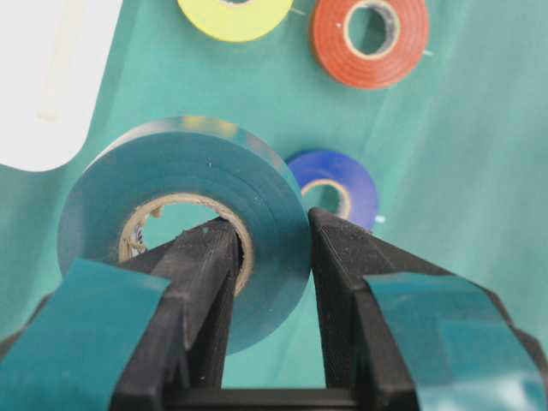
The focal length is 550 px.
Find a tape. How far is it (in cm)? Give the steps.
Location: (354, 68)
Edge pixels: (312, 44), (425, 44)
Apparent size = 425 - 312 = 113 px
Actual size ≈ 7.4 cm
Depth = focal length × actual size / apparent size = 550 × 7.4 / 113 = 36.0 cm
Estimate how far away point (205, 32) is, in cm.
34.0
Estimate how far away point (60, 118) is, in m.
0.358
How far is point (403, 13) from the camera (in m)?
0.349
